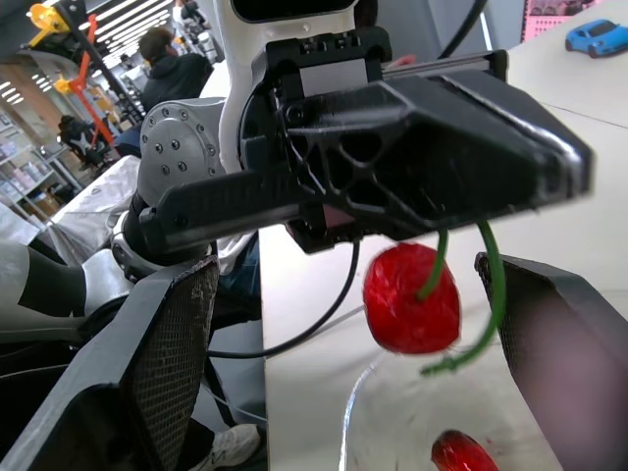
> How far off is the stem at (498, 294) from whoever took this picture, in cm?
Close to 8.2 cm.
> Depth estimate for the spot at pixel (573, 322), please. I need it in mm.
About 65 mm from the camera.
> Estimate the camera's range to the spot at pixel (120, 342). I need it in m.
The spot at pixel (120, 342) sits about 0.061 m away.
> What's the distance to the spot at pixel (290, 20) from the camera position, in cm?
About 11.2 cm from the camera.
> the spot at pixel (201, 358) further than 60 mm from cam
Yes
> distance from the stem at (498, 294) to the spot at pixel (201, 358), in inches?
I get 2.6 in.
